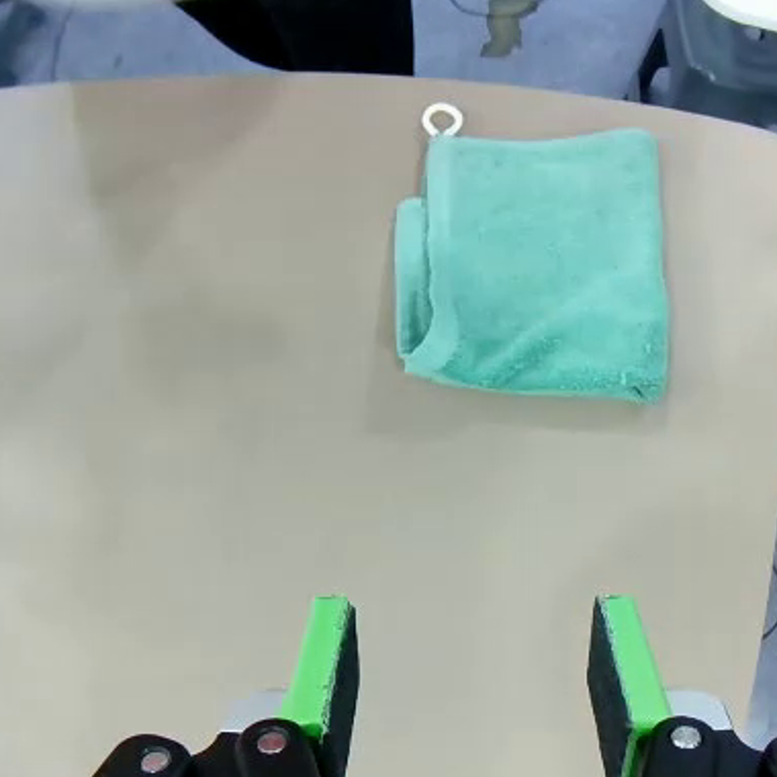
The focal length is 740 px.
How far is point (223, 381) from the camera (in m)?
0.497
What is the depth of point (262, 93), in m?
0.532
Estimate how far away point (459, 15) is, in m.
1.531
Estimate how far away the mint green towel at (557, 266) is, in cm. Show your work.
Actual size ≈ 17.5 cm
Opposite edges: (395, 266), (661, 266)
Size in pixels = 661 - 395 = 266 px
Distance from the camera = focal length * actual size / size in pixels = 740 * 17.5 / 266 = 48.7 cm
